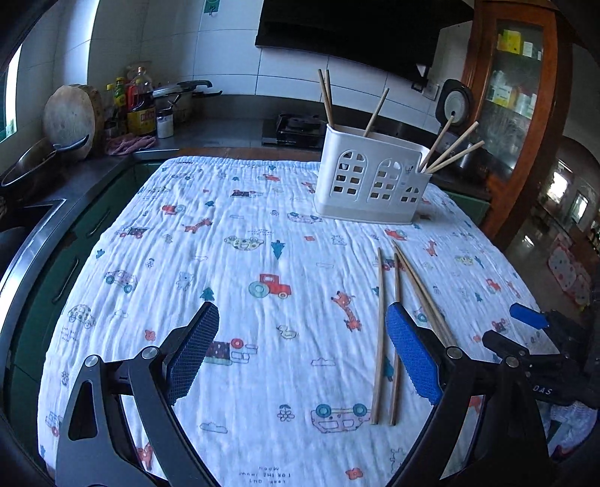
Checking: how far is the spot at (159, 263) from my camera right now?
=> 0.245 m
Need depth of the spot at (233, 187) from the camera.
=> 0.416 m
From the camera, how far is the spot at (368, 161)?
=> 0.317 m
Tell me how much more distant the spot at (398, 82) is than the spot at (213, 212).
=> 0.617 m
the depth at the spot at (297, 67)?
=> 0.890 m
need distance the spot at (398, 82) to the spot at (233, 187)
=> 1.149 m
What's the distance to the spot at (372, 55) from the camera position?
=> 0.817 m
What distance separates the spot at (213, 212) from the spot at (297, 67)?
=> 0.976 m
